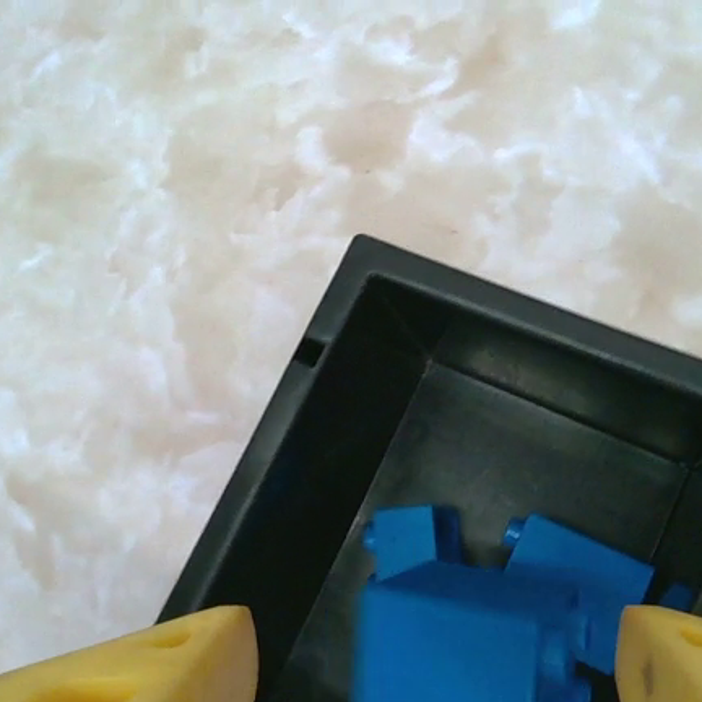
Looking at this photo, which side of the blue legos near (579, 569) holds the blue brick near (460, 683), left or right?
Left.

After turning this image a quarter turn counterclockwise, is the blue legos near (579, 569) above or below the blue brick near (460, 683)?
Above.

